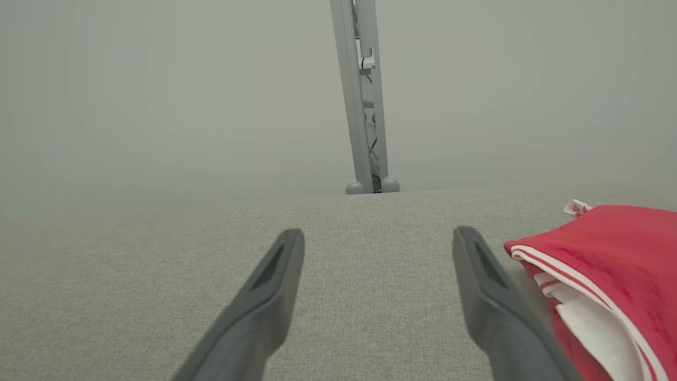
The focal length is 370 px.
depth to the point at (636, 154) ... 683 mm
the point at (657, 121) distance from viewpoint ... 650 mm
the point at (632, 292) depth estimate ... 216 mm
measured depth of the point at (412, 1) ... 637 mm
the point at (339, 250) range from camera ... 378 mm
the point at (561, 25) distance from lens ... 612 mm
